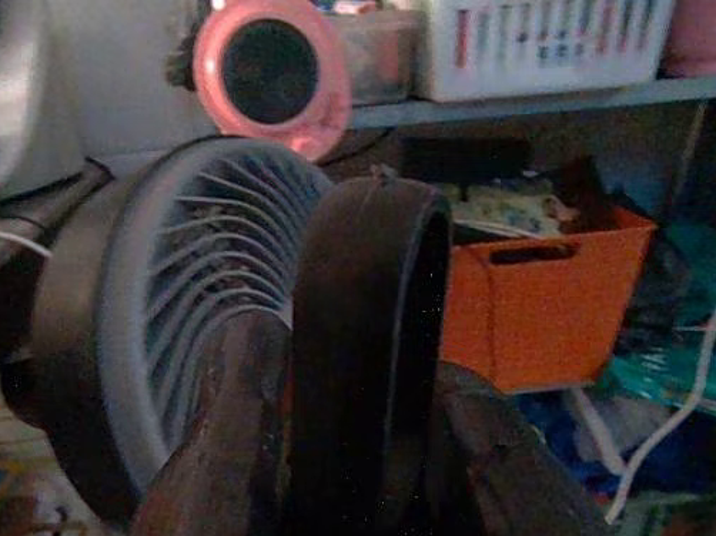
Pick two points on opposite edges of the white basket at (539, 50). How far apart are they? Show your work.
Physical span ≈ 21.9 cm
Edges: (421, 50), (661, 50)
Span in the image = 661 - 421 = 240 px
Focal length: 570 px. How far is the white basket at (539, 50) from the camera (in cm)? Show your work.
Depth = focal length · physical span / span in the image = 570 · 21.9 / 240 = 52.0 cm
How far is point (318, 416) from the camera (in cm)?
6.1
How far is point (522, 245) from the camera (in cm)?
58.9
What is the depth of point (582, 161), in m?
0.76
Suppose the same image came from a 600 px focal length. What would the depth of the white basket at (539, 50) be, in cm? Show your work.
Depth = focal length · physical span / span in the image = 600 · 21.9 / 240 = 54.8 cm
